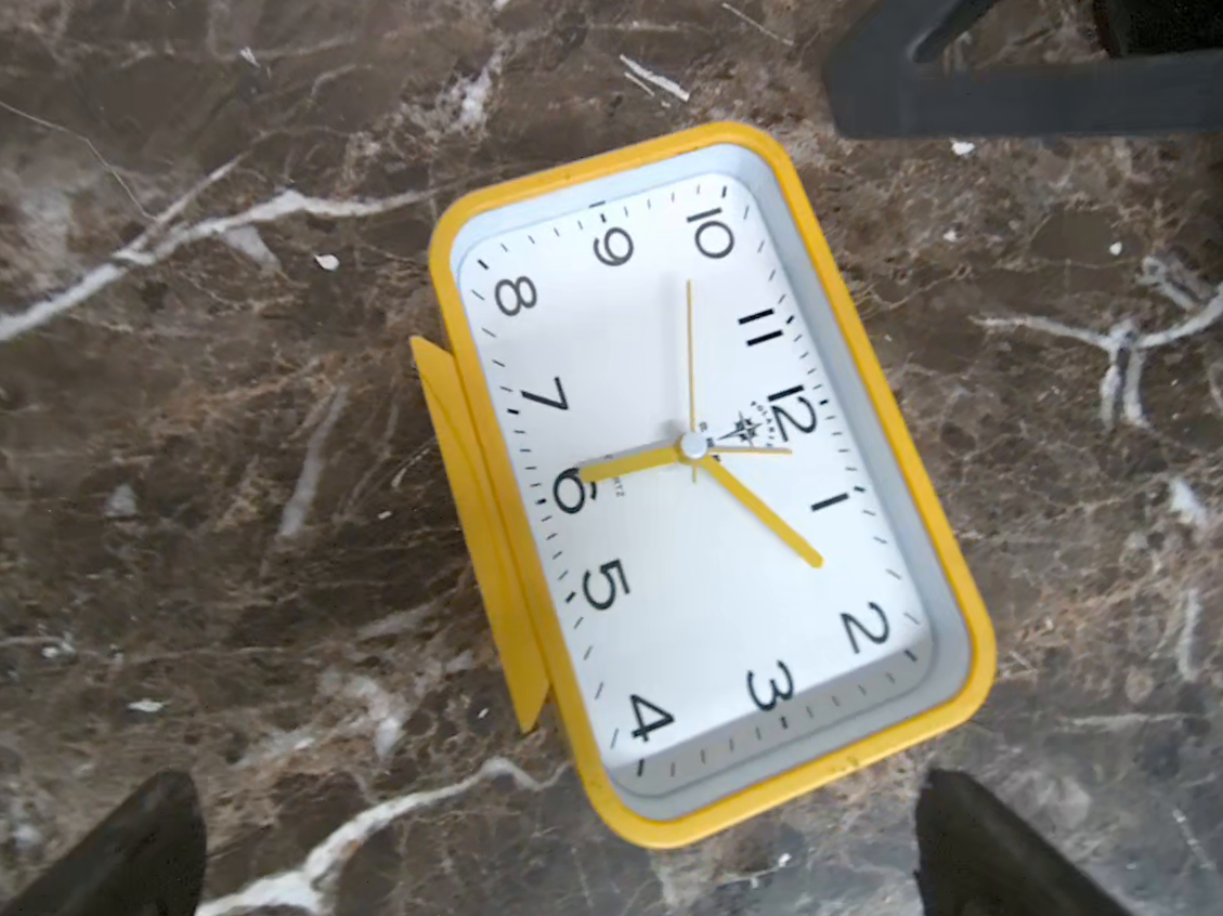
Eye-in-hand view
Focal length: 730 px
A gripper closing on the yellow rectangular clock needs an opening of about 10.8 cm.
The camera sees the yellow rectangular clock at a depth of 17.3 cm.
